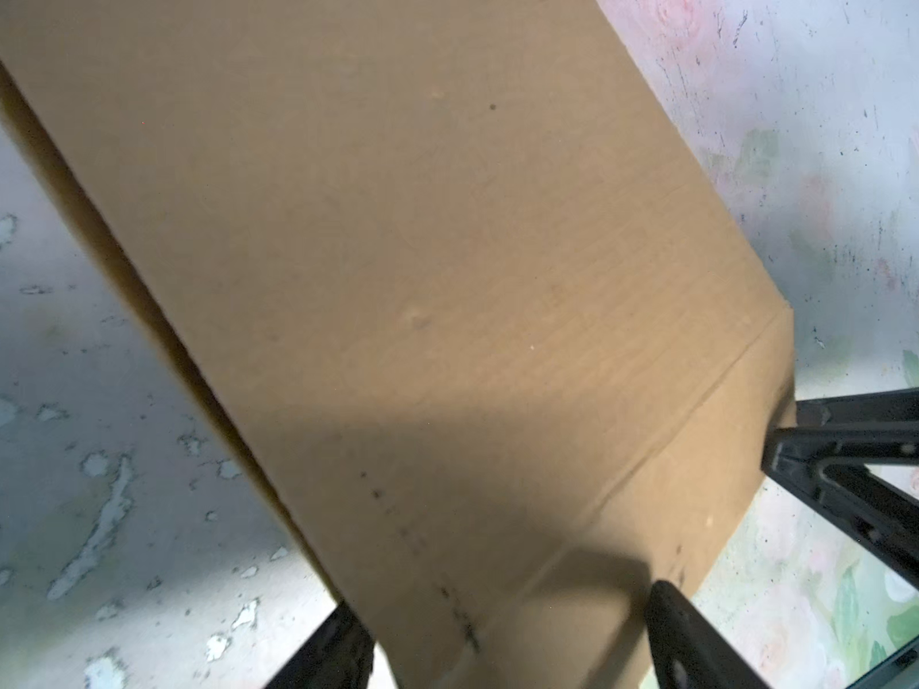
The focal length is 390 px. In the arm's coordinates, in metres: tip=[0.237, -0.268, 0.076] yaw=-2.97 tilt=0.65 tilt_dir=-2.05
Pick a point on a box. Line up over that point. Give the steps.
Box: pixel (395, 209)
Spot straight below the gripper: (505, 601)
Error right in the image ≈ -0.026 m
Error up in the image ≈ 0.084 m
Image right, in the arm's axes = (cos(yaw), sin(yaw)) = (cos(-2.97), sin(-2.97)) = (-0.985, -0.171)
Image up, in the arm's axes = (-sin(yaw), cos(yaw)) = (0.171, -0.985)
Move = error right × image right + error up × image up = -0.026 × (-0.985, -0.171) + 0.084 × (0.171, -0.985) = (0.040, -0.078) m
New position = tip + move = (0.237, -0.268) + (0.040, -0.078) = (0.277, -0.346) m
Length of the move = √(0.040² + (-0.078)²) = 0.088 m
Lined up before the move (within 0.02 m)? 0.088 ≥ 0.02, so no
